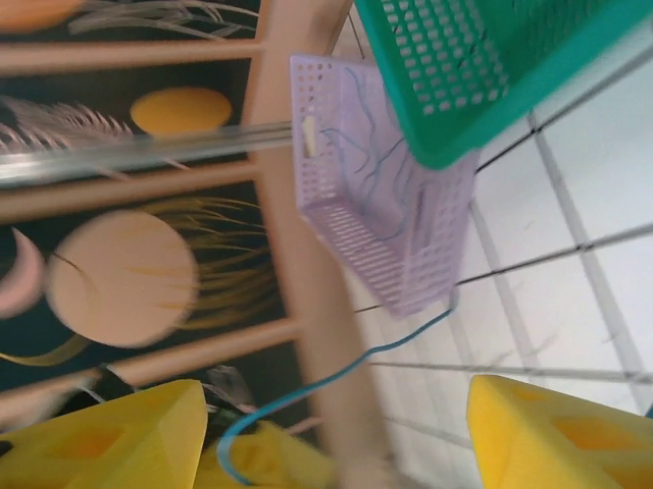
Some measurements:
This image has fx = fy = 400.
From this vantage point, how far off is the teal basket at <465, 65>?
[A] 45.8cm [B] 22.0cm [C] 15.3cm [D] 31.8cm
D

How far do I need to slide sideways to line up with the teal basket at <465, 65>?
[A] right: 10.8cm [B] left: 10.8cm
A

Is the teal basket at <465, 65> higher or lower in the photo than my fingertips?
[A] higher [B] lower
A

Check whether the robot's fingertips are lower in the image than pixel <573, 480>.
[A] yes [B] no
B

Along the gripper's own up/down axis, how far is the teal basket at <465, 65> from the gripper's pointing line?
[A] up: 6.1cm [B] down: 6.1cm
A

